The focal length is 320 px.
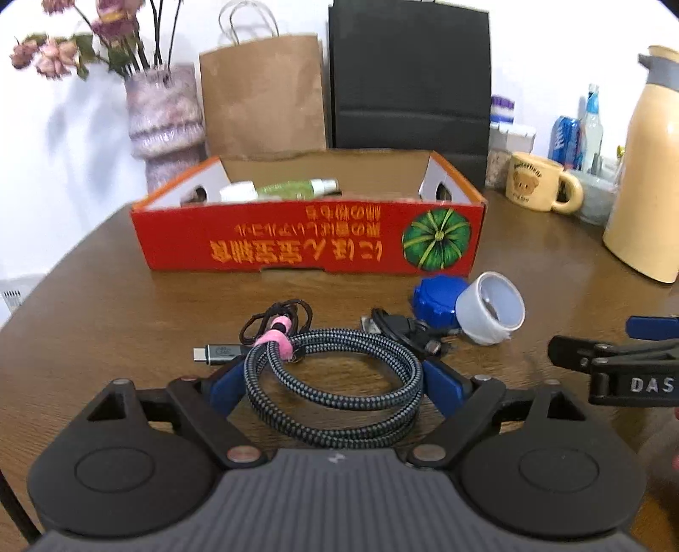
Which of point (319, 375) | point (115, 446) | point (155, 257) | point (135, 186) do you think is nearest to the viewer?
point (115, 446)

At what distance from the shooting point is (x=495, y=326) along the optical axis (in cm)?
17.7

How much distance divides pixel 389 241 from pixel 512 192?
0.333 m

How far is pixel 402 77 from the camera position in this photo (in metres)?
0.392

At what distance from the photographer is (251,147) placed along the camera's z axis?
478 millimetres

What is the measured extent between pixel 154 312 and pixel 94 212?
0.561 meters

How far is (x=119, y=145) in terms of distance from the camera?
497mm

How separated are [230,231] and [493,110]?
465 mm

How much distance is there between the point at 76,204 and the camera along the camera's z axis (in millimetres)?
550

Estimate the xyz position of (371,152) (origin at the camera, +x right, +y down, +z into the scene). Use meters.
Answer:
(0.049, -0.188, 0.425)

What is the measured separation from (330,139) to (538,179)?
34.8cm

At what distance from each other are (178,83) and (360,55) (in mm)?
280

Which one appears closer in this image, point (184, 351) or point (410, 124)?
point (184, 351)

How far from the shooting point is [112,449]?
49 mm

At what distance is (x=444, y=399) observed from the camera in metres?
0.116

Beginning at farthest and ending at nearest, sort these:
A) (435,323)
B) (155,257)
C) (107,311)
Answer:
(155,257) > (107,311) > (435,323)

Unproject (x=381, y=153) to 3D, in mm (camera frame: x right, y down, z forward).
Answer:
(64, -187, 424)

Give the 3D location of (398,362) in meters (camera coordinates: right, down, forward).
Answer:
(0.031, 0.040, 0.154)

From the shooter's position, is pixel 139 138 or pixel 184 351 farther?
pixel 139 138

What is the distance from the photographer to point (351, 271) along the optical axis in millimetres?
278

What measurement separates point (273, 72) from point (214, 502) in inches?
21.06

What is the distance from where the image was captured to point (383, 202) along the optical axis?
0.237 meters

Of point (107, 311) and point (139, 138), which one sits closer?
point (107, 311)
